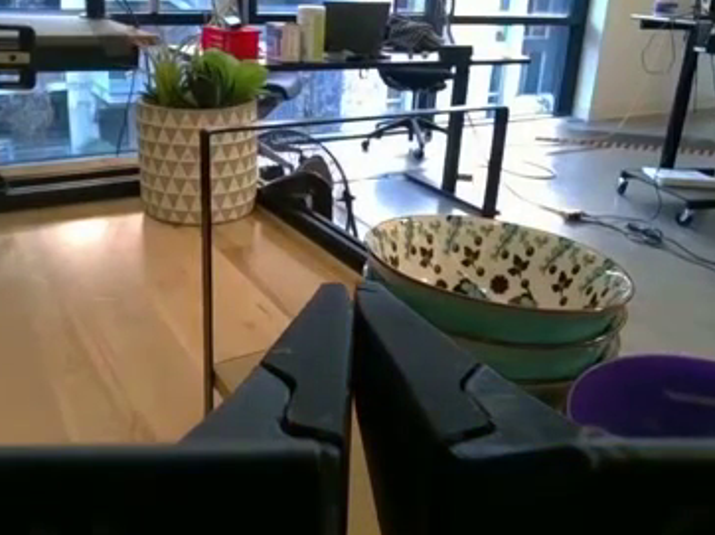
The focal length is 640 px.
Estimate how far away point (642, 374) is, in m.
0.263
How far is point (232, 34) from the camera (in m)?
2.358
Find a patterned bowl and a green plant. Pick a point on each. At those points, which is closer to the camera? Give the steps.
Patterned bowl: pixel (500, 279), depth ≈ 34.9 cm
Green plant: pixel (210, 79), depth ≈ 66.9 cm
Depths: 34.9 < 66.9
Closer to the camera: patterned bowl
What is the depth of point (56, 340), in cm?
46.3
